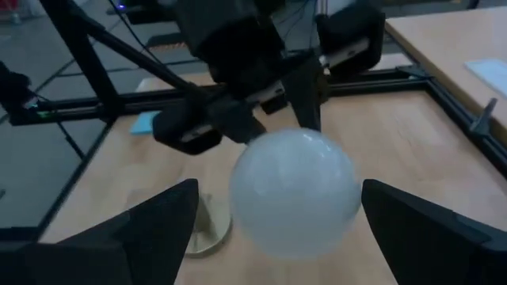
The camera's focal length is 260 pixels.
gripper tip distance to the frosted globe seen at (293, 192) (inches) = 0.4
